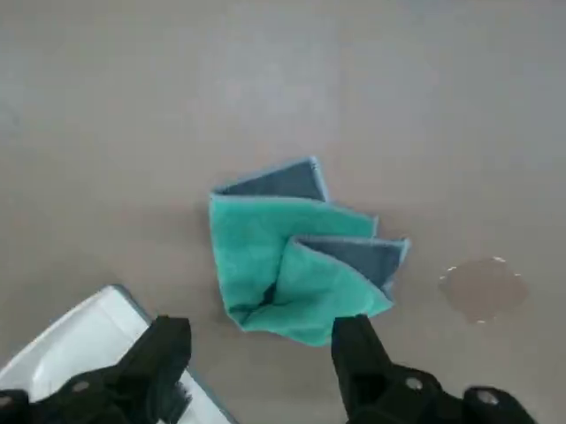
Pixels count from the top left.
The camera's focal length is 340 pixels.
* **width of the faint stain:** 0.061 meters
